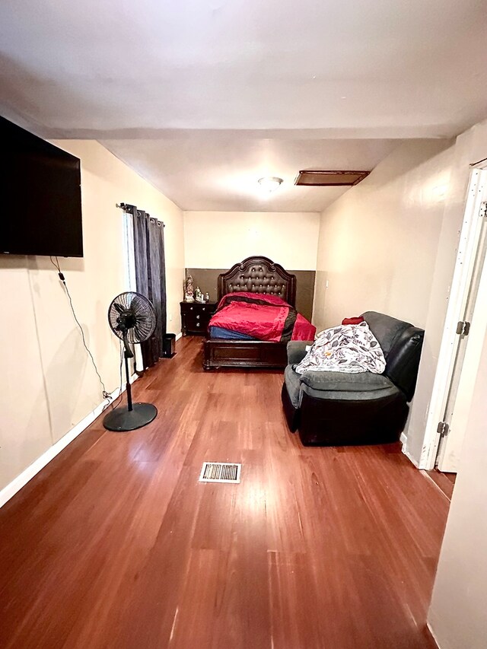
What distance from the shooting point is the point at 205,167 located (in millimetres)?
3057

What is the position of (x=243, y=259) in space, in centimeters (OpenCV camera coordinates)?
(1, -125, 559)

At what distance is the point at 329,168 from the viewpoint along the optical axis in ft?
9.85

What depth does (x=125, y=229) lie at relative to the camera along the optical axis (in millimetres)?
3113

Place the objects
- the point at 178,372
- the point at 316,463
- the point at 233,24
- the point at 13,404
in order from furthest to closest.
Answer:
the point at 178,372, the point at 316,463, the point at 13,404, the point at 233,24

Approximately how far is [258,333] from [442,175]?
7.96 ft

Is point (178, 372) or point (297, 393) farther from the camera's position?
point (178, 372)

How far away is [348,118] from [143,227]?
2522 mm

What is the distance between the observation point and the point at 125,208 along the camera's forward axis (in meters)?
2.99

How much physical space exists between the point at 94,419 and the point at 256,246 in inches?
163

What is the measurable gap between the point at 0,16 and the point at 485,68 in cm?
177

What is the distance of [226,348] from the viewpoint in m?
3.76

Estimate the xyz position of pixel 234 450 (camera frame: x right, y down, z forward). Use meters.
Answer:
(-0.07, 0.94, 2.16)

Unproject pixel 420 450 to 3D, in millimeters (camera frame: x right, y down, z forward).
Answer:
(1216, 863, 1993)

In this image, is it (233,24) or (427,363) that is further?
(427,363)

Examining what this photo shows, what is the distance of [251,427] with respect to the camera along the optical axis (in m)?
2.48

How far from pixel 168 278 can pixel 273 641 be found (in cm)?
427

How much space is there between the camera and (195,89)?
1.32 meters

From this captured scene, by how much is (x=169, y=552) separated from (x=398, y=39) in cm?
232

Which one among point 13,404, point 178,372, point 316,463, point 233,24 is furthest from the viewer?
point 178,372

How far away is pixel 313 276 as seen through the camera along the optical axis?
5.66 meters

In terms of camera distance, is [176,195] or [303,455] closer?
[303,455]

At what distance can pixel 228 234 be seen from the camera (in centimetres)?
556
